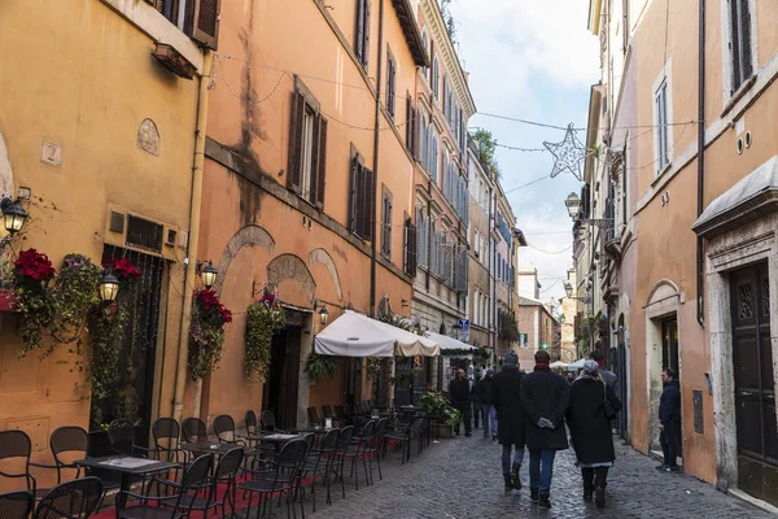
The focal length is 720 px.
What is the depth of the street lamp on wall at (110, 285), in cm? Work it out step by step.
Edges: (112, 272), (103, 303)
Actual span ~ 28.9 cm
Apparent span = sqrt((112 - 103)**2 + (303 - 272)**2) = 32 px
Depth = focal length * actual span / apparent span = 720 * 28.9 / 32 = 650.2 cm
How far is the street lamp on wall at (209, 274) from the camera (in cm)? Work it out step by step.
Edges: (209, 260), (208, 288)
Actual span ~ 32.4 cm
Apparent span = sqrt((209 - 208)**2 + (288 - 260)**2) = 28 px
Depth = focal length * actual span / apparent span = 720 * 32.4 / 28 = 833.1 cm
